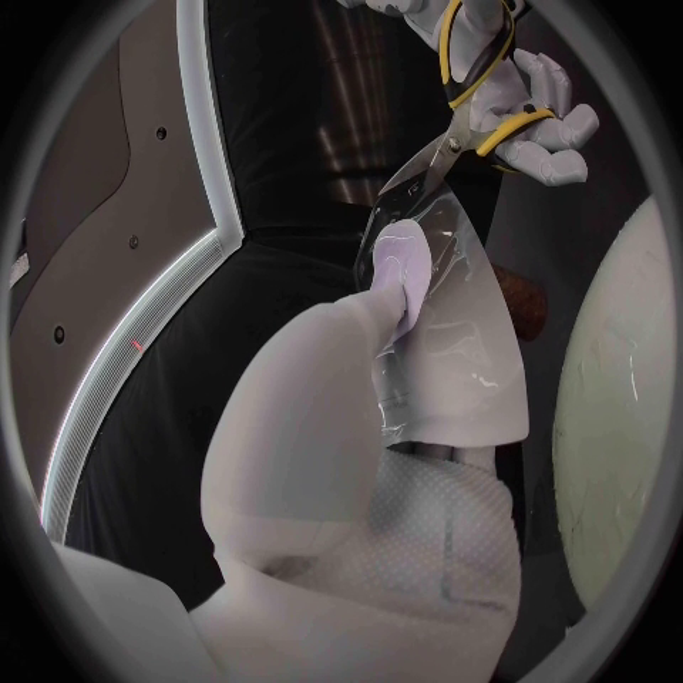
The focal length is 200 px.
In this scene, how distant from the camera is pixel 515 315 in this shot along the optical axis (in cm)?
20.6

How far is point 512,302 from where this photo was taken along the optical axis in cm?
20.4
